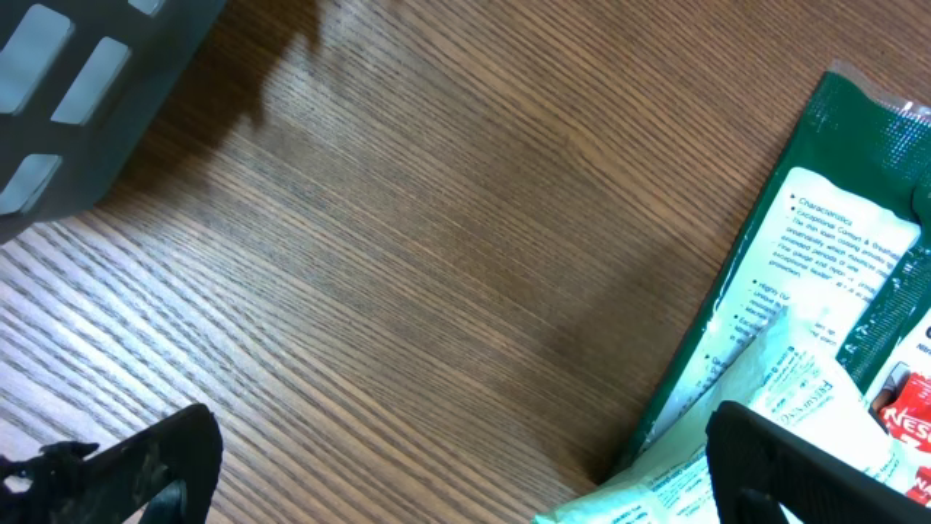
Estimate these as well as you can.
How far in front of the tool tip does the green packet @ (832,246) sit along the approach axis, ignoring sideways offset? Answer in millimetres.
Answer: Still 90mm.
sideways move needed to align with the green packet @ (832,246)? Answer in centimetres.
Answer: From here, 13.8cm right.
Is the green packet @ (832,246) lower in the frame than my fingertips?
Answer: No.
